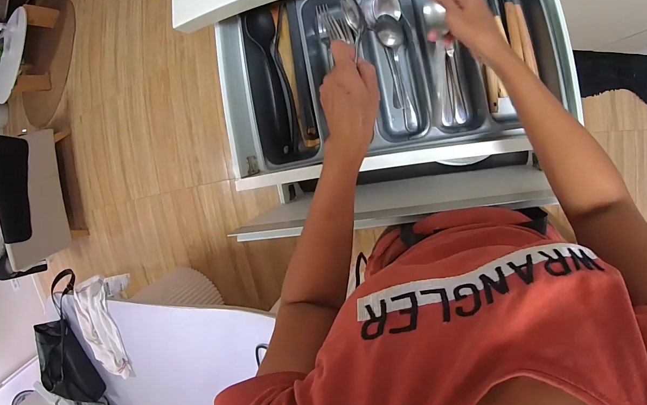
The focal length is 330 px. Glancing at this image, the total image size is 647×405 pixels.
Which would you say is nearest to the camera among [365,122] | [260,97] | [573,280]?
[573,280]

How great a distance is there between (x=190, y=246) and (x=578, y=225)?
1.60 m

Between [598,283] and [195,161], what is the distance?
156.6cm

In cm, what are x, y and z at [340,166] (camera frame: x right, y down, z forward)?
(1.8, -3.9, 36.0)

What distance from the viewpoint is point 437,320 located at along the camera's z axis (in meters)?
0.20

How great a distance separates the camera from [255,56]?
1.656ft

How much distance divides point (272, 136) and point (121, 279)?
71.0 cm

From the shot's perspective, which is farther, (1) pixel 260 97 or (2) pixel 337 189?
(1) pixel 260 97

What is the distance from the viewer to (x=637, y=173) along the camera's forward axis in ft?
3.07

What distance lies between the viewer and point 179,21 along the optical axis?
413 millimetres

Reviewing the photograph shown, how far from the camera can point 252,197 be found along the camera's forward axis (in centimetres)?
138.1

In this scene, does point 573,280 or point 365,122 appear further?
point 365,122

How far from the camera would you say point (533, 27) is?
39.3 centimetres

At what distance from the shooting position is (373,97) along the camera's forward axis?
1.174 ft

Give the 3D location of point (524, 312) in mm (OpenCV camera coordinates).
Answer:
(116, 64, 159)

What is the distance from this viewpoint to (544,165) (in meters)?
0.30

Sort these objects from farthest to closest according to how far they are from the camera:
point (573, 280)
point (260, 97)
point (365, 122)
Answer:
point (260, 97)
point (365, 122)
point (573, 280)

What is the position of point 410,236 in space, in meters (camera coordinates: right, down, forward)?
(0.110, 0.044, 0.408)

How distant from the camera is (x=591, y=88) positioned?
0.95 m

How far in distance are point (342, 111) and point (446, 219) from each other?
0.19 meters

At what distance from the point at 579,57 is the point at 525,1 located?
891 millimetres

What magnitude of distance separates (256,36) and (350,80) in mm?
261
